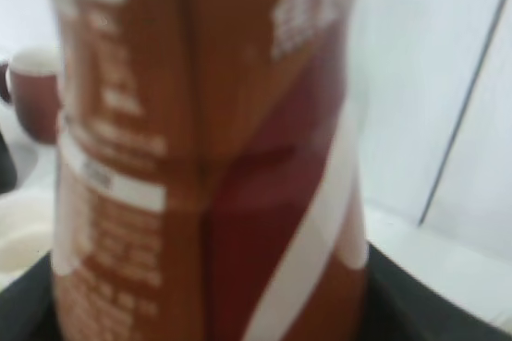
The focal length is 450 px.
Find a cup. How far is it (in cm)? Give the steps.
Location: (32, 69)
Edge pixels: (28, 49), (28, 133)
Span in pixels = 133 - 49 = 84 px
Physical span ≈ 10.4 cm
Distance from the camera = focal length * physical span / span in pixels = 450 * 10.4 / 84 = 55.7 cm
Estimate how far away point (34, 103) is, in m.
0.524
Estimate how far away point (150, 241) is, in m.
0.061
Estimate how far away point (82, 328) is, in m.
0.069
